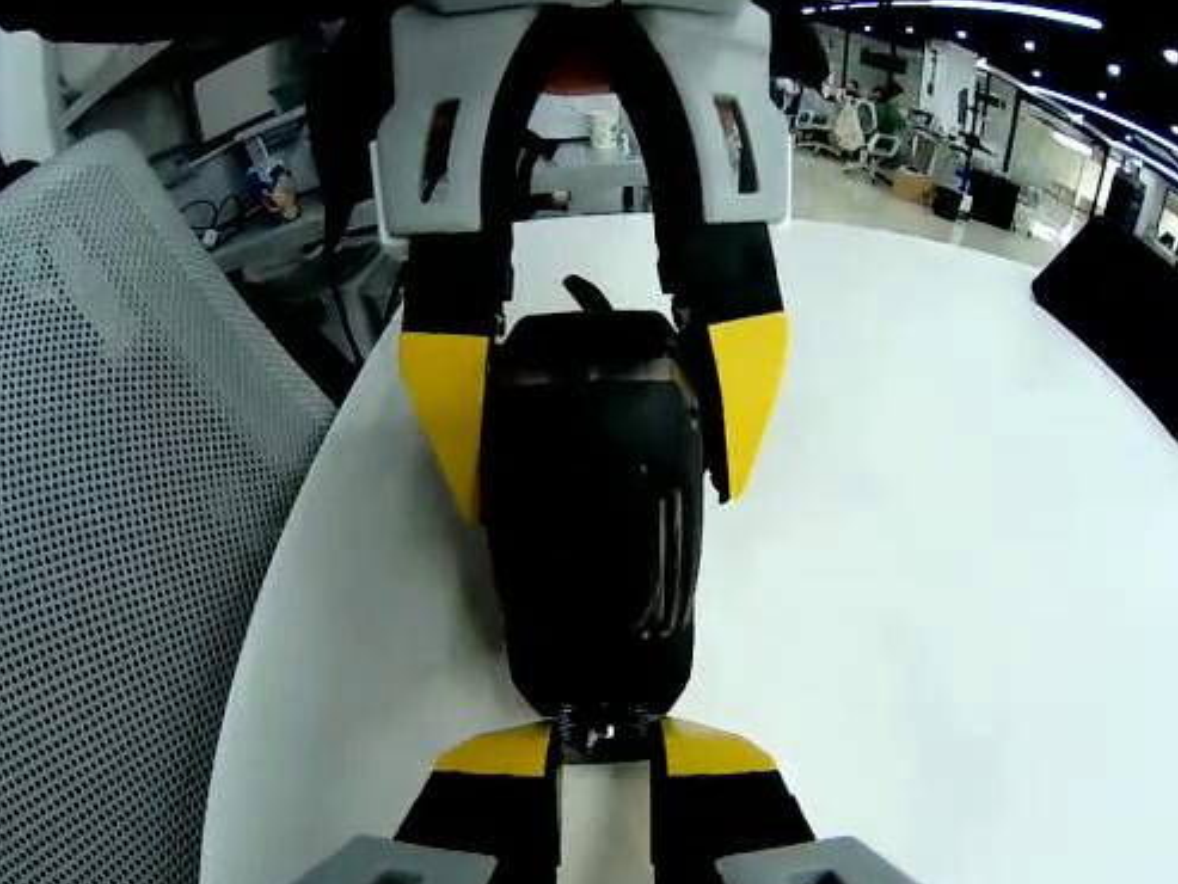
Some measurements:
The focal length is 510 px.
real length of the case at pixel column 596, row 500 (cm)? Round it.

9 centimetres

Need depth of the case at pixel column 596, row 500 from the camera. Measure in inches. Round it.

4 inches

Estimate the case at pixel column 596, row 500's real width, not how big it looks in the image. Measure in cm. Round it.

4 centimetres

